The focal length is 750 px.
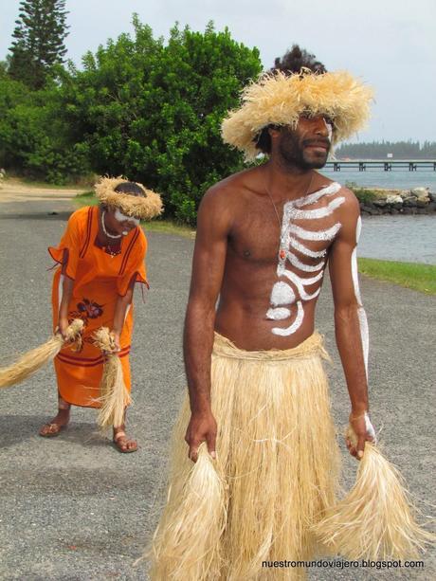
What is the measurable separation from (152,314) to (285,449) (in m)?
6.57

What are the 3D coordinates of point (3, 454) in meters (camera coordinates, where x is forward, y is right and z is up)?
(4.79, -1.37, -1.04)

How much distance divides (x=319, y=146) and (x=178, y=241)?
14.6 metres

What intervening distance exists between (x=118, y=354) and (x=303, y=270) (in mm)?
2536

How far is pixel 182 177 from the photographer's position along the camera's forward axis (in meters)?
20.6

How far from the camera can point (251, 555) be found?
104 inches

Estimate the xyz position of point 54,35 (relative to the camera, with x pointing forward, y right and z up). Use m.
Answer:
(60.41, -13.13, 20.47)

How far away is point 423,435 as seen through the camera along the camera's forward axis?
5.25 metres

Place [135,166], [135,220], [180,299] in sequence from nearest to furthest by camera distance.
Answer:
[135,220]
[180,299]
[135,166]

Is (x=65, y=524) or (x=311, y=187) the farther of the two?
(x=65, y=524)

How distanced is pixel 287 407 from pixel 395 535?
566 mm

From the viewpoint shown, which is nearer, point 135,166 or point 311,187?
point 311,187

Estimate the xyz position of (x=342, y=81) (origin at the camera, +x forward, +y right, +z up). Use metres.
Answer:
(2.73, 0.45, 0.76)

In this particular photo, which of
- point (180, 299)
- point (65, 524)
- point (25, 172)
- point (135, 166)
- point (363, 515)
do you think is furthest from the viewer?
point (25, 172)

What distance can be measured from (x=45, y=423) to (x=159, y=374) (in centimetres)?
142

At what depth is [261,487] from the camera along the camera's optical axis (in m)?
2.67

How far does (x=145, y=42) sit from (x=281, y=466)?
22057 millimetres

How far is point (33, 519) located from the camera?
12.7 ft

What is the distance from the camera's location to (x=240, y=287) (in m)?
2.77

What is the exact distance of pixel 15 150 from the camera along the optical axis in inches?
1815

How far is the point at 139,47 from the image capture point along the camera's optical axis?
2317cm

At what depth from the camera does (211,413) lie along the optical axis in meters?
2.66

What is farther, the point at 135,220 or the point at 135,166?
the point at 135,166
